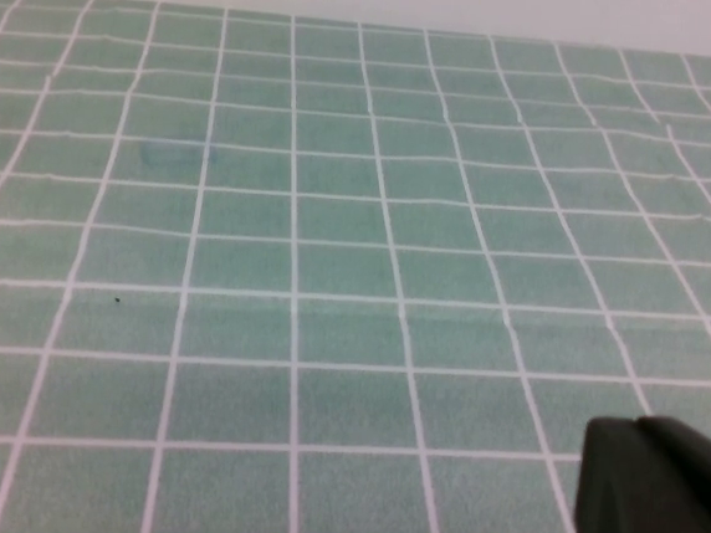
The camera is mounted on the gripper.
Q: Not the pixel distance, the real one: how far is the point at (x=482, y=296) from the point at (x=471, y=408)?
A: ~7.0 centimetres
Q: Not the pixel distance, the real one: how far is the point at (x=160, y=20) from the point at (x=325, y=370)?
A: ~33.6 centimetres
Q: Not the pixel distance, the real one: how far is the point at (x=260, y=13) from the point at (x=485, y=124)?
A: ~20.0 centimetres
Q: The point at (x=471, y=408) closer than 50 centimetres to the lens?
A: yes
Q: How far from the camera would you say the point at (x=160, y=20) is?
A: ~53.3 centimetres
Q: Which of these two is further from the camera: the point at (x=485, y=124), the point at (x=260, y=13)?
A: the point at (x=260, y=13)
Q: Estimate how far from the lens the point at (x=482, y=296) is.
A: ~36.2 centimetres
